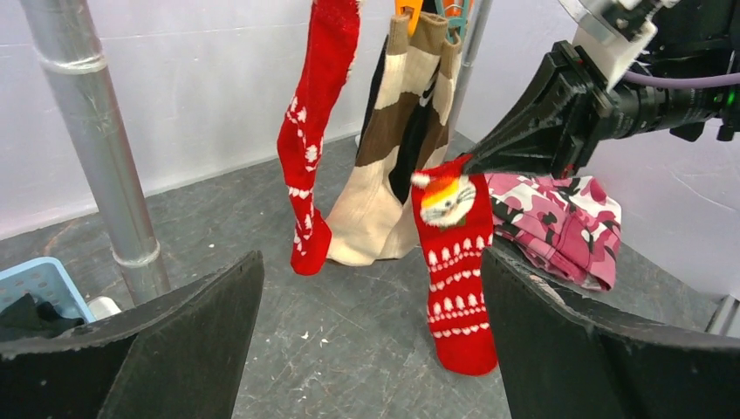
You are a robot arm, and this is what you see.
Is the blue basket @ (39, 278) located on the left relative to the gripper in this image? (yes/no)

yes

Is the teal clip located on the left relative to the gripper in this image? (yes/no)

no

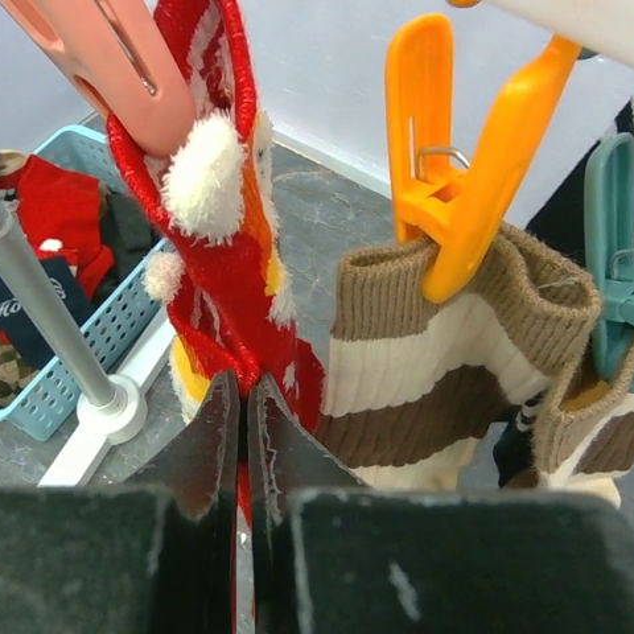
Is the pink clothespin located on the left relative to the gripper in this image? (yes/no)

yes

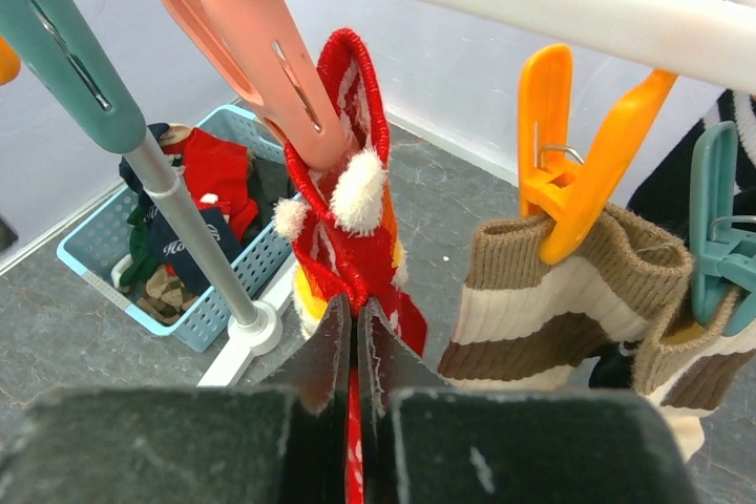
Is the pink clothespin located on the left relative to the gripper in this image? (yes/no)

yes

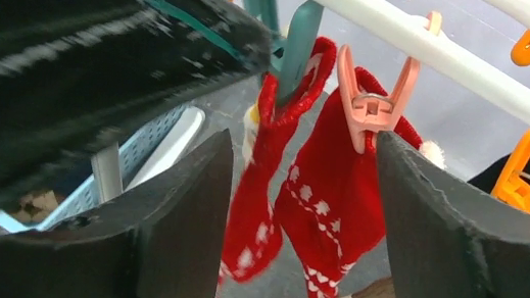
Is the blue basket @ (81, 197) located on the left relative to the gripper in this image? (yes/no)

yes

